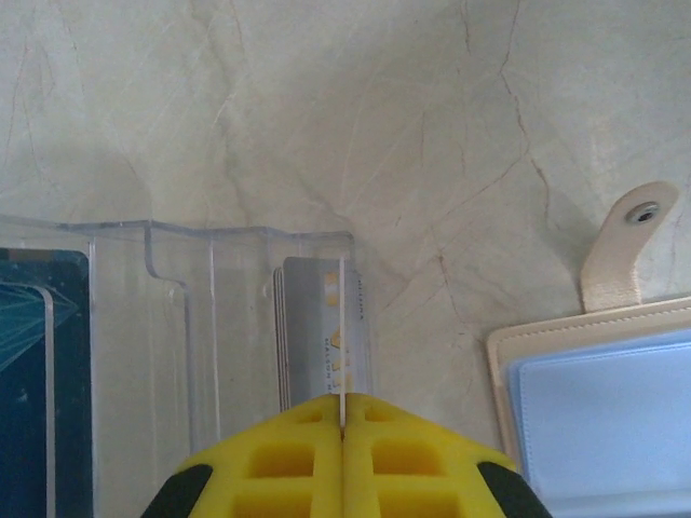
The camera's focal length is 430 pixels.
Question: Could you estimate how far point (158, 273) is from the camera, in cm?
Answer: 18.2 centimetres or so.

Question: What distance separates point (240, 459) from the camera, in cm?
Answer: It's about 6.5 centimetres away.

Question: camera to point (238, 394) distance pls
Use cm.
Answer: 17.4 centimetres from the camera.

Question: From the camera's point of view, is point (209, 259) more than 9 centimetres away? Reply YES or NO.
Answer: YES

